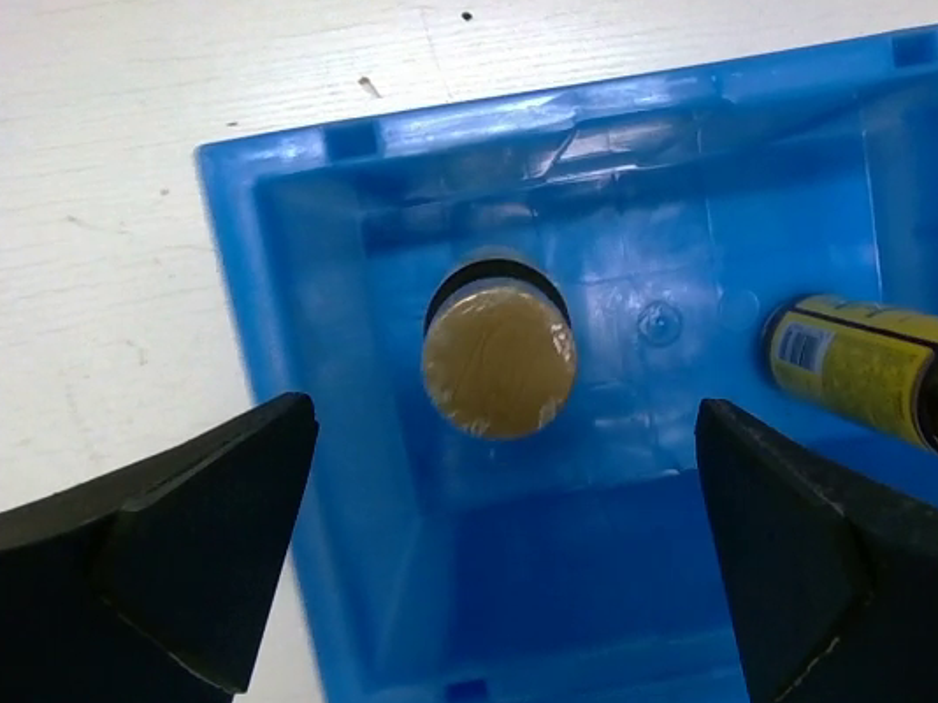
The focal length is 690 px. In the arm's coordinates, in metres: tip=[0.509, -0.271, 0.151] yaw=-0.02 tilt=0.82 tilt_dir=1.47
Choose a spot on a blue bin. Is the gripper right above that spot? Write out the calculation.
Blue bin: pixel (506, 593)
Going straight down, the gripper lands at: (487, 354)
Gap right in the picture ~ 0.004 m
Gap up in the picture ~ -0.068 m
Picture right, in the arm's axes = (cos(yaw), sin(yaw)) = (cos(-0.02), sin(-0.02)) = (1.000, -0.020)
Picture up, in the arm's axes = (-sin(yaw), cos(yaw)) = (0.020, 1.000)
Move = gap right * picture right + gap up * picture up = 0.004 * (1.000, -0.020) + (-0.068) * (0.020, 1.000) = (0.003, -0.068) m
Target = tip + move = (0.509, -0.271) + (0.003, -0.068) = (0.512, -0.339) m
Distance to move = sqrt(0.003**2 + (-0.068)**2) = 0.068 m
Lined up (within 0.02 m)? 0.068 >= 0.02, so no
